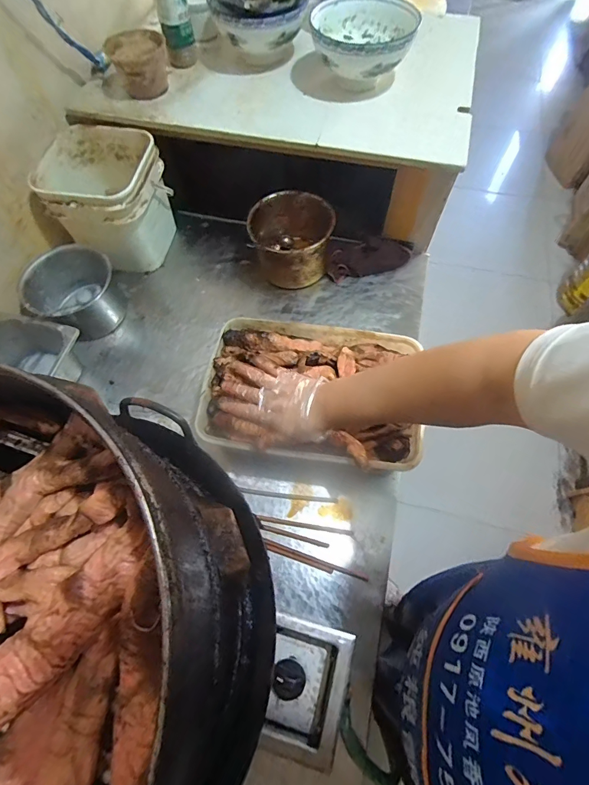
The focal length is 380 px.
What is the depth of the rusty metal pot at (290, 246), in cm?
82.4
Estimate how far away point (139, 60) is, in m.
0.709
